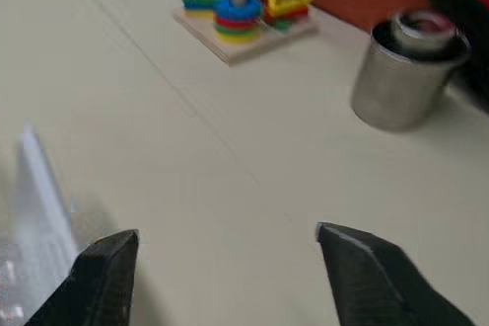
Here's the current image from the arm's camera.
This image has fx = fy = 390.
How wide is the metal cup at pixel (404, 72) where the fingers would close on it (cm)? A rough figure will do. 7 cm, roughly.
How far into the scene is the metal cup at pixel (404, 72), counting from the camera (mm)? 309 mm.
